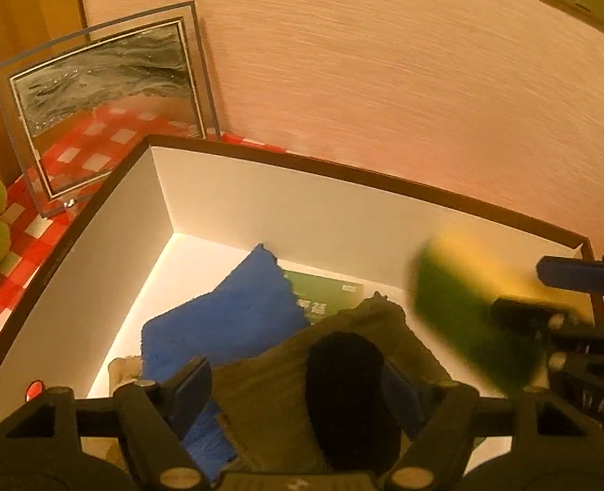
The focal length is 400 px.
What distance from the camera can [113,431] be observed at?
84 mm

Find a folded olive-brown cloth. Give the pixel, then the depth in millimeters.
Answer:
[271,405], 185 millimeters

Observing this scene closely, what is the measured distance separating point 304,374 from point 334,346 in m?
0.025

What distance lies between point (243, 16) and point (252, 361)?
0.339m

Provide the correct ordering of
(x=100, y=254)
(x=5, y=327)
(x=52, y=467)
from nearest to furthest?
1. (x=52, y=467)
2. (x=5, y=327)
3. (x=100, y=254)

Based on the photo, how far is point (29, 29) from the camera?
342mm

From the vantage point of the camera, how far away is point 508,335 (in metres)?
0.178

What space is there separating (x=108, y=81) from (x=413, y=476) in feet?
1.325

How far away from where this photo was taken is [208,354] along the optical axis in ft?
0.777

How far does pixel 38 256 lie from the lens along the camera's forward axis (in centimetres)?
33.8

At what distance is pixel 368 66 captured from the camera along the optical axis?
352 millimetres

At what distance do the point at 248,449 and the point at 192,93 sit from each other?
0.347 metres

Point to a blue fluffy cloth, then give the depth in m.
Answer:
[228, 320], 0.270 m

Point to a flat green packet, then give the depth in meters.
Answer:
[324,293], 0.325 meters

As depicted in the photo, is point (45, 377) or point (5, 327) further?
point (45, 377)

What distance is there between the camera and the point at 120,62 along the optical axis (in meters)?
0.334

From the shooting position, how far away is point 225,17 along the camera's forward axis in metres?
0.367

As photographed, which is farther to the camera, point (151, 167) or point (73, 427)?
point (151, 167)

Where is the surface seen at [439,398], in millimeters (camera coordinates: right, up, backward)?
(37, -41, -97)

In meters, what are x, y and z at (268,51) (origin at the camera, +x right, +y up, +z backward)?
(-0.035, 0.204, -0.380)
